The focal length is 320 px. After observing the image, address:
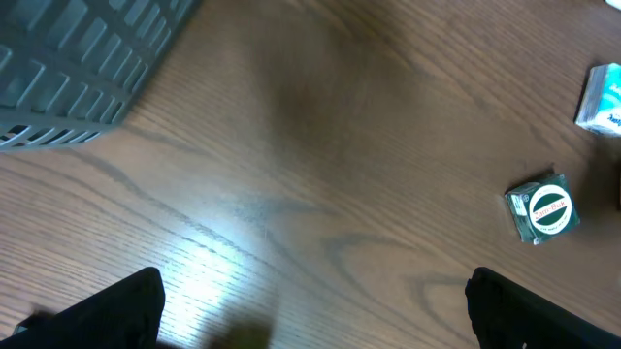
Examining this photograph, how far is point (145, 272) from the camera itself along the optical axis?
0.296ft

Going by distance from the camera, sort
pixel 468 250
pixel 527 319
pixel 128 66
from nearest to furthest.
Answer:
pixel 527 319 → pixel 128 66 → pixel 468 250

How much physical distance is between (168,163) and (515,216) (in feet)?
1.268

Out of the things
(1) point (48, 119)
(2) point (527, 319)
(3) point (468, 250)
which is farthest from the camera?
(3) point (468, 250)

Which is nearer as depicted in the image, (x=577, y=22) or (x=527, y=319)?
(x=527, y=319)

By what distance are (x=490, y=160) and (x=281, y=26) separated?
0.921 ft

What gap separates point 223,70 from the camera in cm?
32.1

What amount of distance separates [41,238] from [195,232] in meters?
0.143

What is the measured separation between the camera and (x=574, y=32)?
383mm

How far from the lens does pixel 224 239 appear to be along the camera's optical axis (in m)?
0.325

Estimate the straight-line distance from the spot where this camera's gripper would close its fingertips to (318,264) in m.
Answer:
0.253

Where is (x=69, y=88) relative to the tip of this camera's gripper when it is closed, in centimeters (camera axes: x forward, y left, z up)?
(9.2, 14.6, 8.6)

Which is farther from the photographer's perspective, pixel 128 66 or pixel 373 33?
pixel 373 33

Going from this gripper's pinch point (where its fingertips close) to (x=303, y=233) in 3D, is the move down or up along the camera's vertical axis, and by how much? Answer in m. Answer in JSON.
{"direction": "down", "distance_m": 0.028}

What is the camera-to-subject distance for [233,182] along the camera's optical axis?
325 millimetres

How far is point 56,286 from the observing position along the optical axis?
0.302 m

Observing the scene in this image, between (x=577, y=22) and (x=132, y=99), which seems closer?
(x=132, y=99)

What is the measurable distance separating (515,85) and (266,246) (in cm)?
34.5

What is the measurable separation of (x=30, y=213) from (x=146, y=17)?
0.738 feet

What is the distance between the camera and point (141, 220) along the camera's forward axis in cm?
31.2

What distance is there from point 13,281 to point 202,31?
0.991 ft

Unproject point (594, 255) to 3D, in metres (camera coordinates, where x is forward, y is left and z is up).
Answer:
(0.392, -0.354, -0.101)

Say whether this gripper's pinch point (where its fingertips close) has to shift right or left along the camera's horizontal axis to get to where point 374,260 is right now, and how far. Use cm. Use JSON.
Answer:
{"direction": "right", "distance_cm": 6.9}

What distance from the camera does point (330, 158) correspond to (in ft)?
1.114

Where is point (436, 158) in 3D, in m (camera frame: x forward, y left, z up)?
(0.358, -0.140, 0.019)

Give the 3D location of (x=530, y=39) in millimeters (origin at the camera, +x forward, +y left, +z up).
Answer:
(374, -261, 163)

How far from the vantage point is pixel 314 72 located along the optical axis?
335 millimetres
